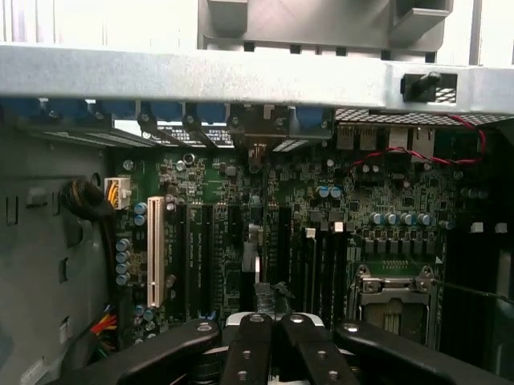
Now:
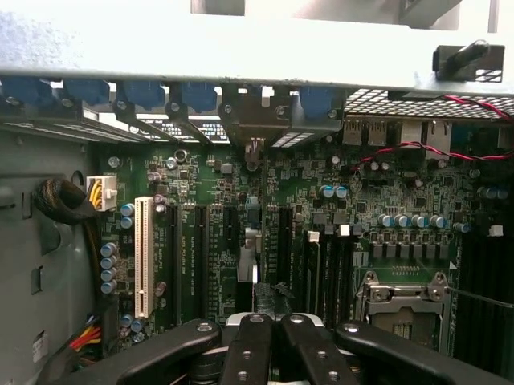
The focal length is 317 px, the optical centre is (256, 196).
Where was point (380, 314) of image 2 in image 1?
[371, 304]
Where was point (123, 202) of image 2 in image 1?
[136, 201]
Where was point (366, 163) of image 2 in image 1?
[358, 166]
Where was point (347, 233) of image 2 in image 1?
[341, 230]
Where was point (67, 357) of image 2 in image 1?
[88, 340]
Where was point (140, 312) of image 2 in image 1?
[152, 302]
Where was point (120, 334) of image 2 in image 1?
[133, 322]
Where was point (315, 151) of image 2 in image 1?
[311, 154]
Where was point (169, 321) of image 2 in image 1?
[178, 310]
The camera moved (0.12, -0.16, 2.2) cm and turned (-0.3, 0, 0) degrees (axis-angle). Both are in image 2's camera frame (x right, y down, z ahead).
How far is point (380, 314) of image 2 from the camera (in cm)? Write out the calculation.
Same point in image 1: (371, 304)
Lens distortion: small
Corrected for the turn = (371, 304) rotated by (0.3, 0, 0) degrees = (371, 302)
Parallax in y = 302 - 314 = -12 px
Pixels from centre = 302 - 196 = 106 px
Depth = (focal length · move down - pixels from centre · move ahead) / parallax = (317 · (-0.16) - 106 · 2.2) / (-12) = (-50.72 - 233.2) / (-12) = -283.92 / (-12) = 23.7 cm
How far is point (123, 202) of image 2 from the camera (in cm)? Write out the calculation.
Same point in image 1: (136, 201)
Lens distortion: small
Corrected for the turn = (136, 201) rotated by (0.3, 0, 0) degrees = (136, 199)
Parallax in x = 136 - 123 = 13 px
Pixels from centre = 136 - 256 = -120 px
Depth = (focal length · move right - pixels from centre · move ahead) / parallax = (317 · 0.12 - (-120) · 2.2) / 13 = (38.04 - (-264)) / 13 = 302.04 / 13 = 23.2 cm
